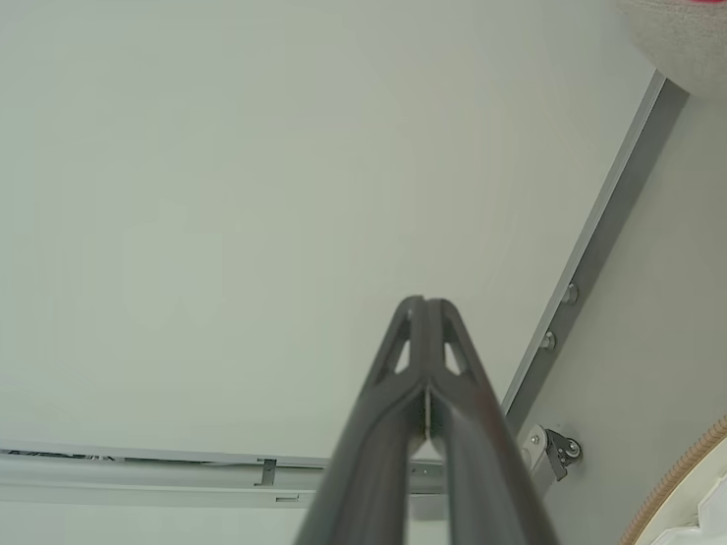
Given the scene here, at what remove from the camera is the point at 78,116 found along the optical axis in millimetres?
582

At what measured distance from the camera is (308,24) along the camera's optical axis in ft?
1.817

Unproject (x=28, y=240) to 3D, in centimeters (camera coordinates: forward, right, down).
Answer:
(65.3, -42.9, -4.2)

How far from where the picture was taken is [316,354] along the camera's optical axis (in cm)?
79.6

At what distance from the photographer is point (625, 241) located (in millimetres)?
714

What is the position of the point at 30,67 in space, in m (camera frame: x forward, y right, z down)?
(0.551, -0.364, -0.226)

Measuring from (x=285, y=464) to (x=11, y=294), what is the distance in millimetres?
520

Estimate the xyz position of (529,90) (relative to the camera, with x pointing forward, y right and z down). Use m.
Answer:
(0.597, 0.212, -0.233)

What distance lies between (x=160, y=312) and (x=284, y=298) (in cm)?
17.8

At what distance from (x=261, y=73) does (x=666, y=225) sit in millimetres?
571

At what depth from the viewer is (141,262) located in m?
0.685

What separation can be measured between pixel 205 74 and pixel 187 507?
629 mm

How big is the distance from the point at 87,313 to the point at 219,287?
0.187 m

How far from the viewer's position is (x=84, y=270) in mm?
682

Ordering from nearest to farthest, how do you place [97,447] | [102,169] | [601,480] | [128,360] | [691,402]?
[691,402], [102,169], [601,480], [128,360], [97,447]

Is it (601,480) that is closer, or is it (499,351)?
(601,480)

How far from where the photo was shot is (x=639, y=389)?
25.27 inches

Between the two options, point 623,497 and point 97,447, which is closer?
point 623,497

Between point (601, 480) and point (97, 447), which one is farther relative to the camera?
point (97, 447)

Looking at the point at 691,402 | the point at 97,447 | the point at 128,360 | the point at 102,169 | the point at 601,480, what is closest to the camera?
the point at 691,402

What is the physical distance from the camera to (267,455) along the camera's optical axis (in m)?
0.906

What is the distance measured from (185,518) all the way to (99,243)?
16.81 inches

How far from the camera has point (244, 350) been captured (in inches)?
30.74
